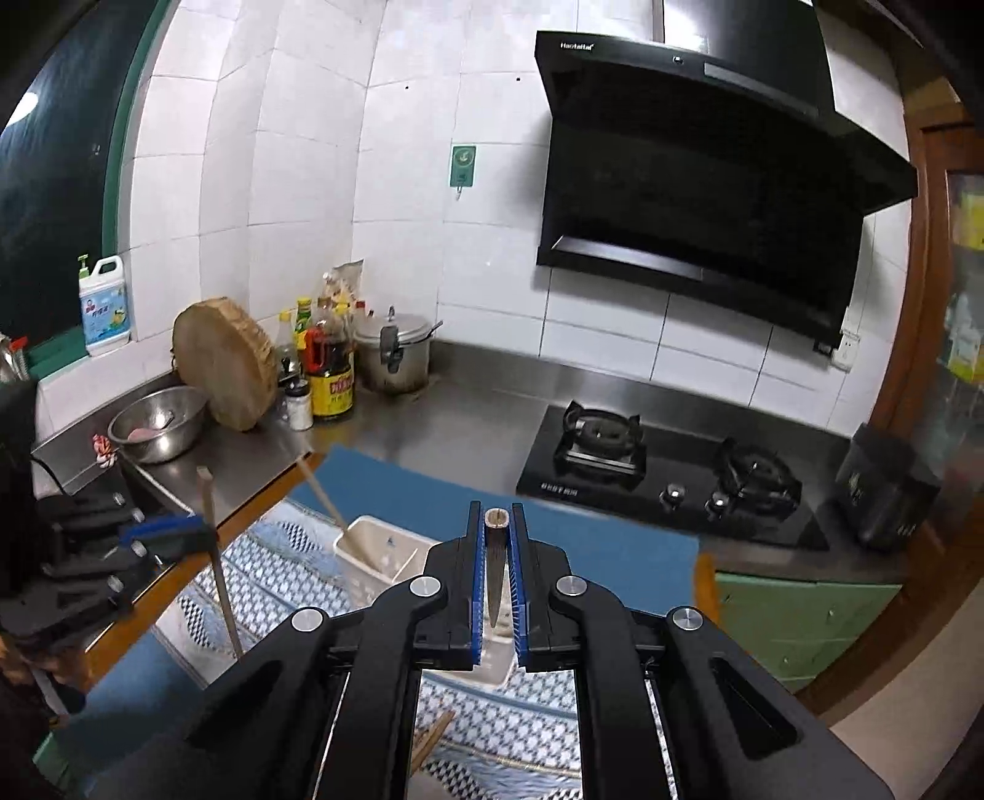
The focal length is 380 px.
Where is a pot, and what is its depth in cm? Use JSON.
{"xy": [394, 343], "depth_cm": 87.1}
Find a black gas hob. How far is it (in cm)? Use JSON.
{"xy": [599, 460], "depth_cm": 79.7}
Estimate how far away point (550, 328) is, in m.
1.036
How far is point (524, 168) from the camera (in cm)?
85.9
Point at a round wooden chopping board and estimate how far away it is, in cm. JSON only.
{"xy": [223, 354], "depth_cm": 67.7}
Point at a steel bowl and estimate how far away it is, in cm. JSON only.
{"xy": [179, 404], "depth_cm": 72.2}
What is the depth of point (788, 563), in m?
0.549
